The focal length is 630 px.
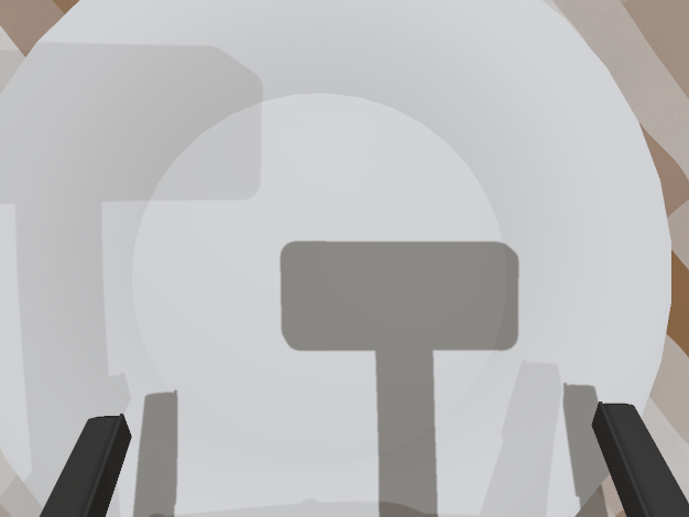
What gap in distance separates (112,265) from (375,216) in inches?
2.66

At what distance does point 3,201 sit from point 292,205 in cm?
6.7

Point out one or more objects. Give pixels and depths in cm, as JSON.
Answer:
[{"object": "plate", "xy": [316, 254], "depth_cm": 16.2}]

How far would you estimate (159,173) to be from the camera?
0.520 ft

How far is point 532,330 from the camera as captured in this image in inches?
6.33

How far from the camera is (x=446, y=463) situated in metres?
0.16

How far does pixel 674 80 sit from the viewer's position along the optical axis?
162 mm

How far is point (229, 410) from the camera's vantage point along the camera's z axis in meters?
0.17

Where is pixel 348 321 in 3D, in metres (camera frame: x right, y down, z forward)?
(0.001, 0.016, 0.163)

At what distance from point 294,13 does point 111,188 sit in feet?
0.20

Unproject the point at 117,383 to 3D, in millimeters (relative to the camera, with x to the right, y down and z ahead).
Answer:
(-57, 32, 160)

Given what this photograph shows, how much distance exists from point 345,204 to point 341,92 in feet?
0.09

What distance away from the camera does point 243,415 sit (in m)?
0.17

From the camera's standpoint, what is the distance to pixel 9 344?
0.502ft

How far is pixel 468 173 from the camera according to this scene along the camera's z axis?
0.524 ft
